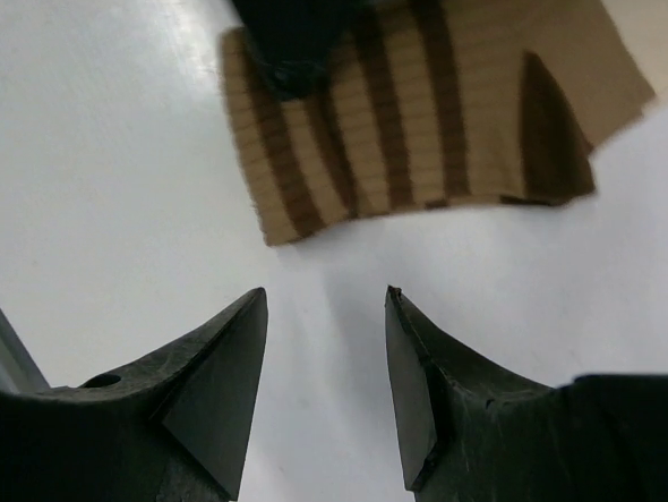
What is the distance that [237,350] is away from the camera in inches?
4.31

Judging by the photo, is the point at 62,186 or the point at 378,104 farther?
the point at 62,186

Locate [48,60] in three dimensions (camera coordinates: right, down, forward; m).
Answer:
(-0.120, -0.080, 0.185)

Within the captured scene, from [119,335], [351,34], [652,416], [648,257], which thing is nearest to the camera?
[652,416]

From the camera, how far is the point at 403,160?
0.180 metres

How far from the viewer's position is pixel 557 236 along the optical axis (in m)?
0.191

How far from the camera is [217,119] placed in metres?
0.187

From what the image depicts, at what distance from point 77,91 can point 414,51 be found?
14.1 cm

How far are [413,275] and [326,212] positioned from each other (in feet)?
0.169

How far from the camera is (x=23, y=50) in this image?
18.5cm

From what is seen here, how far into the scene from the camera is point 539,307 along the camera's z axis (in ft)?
0.660

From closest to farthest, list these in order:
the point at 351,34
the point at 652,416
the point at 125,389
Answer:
the point at 652,416 < the point at 125,389 < the point at 351,34

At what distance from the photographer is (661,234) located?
0.188 m

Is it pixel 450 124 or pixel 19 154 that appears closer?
pixel 450 124

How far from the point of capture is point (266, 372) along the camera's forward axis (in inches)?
8.66

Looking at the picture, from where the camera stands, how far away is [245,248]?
0.664 ft

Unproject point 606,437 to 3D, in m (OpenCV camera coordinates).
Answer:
(0.019, 0.013, 0.031)

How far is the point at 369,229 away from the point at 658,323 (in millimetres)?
139

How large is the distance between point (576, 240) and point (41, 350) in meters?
0.261

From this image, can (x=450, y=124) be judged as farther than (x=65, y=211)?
No

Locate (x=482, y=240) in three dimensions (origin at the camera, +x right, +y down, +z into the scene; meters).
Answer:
(0.065, -0.004, 0.194)

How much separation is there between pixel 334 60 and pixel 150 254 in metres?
0.119

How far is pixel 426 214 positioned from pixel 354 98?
0.058m
